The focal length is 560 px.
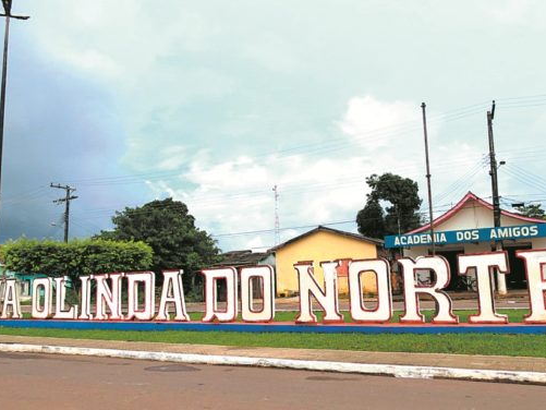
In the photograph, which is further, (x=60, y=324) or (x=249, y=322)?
(x=60, y=324)

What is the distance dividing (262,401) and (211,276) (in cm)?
1143

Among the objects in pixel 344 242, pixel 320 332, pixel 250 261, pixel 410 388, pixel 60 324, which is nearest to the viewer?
pixel 410 388

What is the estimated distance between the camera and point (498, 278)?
35138 mm

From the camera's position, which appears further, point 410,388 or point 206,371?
point 206,371

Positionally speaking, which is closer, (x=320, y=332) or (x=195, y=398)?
(x=195, y=398)

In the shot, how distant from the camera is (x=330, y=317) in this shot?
16568 mm

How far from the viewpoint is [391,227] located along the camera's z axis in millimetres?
50443

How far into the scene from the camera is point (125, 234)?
42089 millimetres

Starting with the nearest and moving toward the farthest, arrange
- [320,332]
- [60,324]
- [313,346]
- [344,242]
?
[313,346], [320,332], [60,324], [344,242]

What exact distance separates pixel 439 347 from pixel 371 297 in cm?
2518

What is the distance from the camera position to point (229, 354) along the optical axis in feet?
41.3

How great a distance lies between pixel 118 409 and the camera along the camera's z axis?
7211 millimetres

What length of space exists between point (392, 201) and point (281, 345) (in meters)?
38.2

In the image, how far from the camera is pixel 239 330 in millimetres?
17379

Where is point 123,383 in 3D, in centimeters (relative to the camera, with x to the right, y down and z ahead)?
(-252, 301, 935)

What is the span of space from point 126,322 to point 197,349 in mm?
7191

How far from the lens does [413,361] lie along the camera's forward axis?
429 inches

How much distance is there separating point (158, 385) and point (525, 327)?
31.7 feet

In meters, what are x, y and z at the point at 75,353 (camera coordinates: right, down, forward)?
(-5.12, 3.86, 14.38)

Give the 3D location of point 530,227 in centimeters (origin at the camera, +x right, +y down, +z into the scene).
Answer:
(1513, 132, 3293)

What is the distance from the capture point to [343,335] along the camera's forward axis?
1544 cm

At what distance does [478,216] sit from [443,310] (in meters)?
25.3
